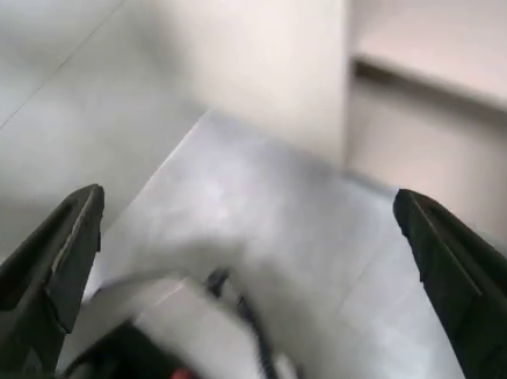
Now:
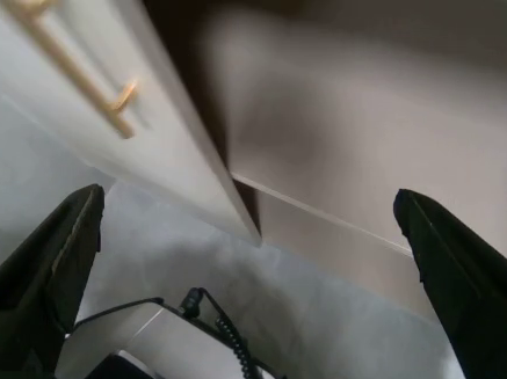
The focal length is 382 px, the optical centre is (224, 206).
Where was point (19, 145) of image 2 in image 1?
[129, 28]
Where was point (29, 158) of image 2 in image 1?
[134, 45]
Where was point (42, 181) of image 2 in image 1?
[139, 74]
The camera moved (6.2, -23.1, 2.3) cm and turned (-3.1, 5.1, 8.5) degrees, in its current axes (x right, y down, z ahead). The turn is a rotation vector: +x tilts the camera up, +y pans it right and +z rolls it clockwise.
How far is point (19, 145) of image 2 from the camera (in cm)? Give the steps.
In image 1: (129, 28)
Lens distortion: small
Without the rotation = (129, 28) rotated by (3.1, -5.1, -8.5) degrees = (60, 16)
Parallax in y = 16 - 145 = -129 px
Pixels from centre = 16 - 206 = -190 px
Depth = (focal length * move down - pixels from centre * move ahead) / parallax = (382 * (-23.1) - (-190) * 2.3) / (-129) = (-8824.2 - (-437)) / (-129) = -8387.2 / (-129) = 65.0 cm
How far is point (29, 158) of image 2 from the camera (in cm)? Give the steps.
In image 1: (134, 45)
Lens distortion: small
Without the rotation = (134, 45) rotated by (3.1, -5.1, -8.5) degrees = (69, 34)
Parallax in y = 34 - 158 = -124 px
Pixels from centre = 34 - 206 = -172 px
Depth = (focal length * move down - pixels from centre * move ahead) / parallax = (382 * (-23.1) - (-172) * 2.3) / (-124) = (-8824.2 - (-395.6)) / (-124) = -8428.6 / (-124) = 68.0 cm
